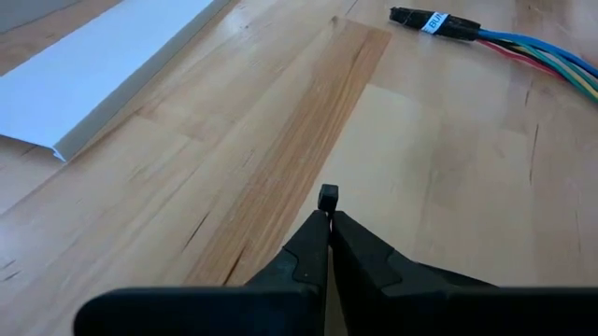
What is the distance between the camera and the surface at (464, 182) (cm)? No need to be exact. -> 14cm.
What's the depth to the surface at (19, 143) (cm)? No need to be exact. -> 13cm.
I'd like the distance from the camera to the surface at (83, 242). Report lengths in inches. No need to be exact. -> 4in.
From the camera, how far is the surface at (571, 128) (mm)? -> 181mm.
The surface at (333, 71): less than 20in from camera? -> Yes.
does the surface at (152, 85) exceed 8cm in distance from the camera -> Yes.
